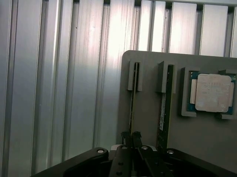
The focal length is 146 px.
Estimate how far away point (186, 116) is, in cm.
17.9
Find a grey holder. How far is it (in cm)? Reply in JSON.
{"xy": [139, 81], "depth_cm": 16.6}
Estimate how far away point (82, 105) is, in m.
0.188
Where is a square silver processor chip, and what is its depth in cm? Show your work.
Pixel: (212, 92)
Edge pixels: (212, 111), (216, 74)
Apparent size = √((216 − 212)² + (111 − 74)²) = 37 px
Real size ≈ 4.3 cm
Depth = focal length × real size ÷ apparent size = 146 × 4.3 ÷ 37 = 17.0 cm
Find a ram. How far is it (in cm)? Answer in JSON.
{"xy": [134, 92], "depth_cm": 17.2}
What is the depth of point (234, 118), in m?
0.168
